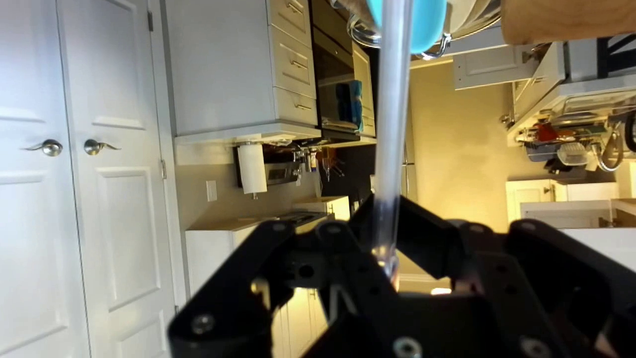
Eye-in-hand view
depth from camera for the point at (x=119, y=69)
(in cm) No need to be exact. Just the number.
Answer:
176
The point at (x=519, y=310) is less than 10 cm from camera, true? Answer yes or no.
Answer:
yes
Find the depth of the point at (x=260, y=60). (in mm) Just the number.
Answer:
1810
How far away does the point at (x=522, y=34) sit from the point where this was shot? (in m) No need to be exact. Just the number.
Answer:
0.23
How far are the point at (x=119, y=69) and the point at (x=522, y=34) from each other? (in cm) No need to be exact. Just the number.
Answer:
193
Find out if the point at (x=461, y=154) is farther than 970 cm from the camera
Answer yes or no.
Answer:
no
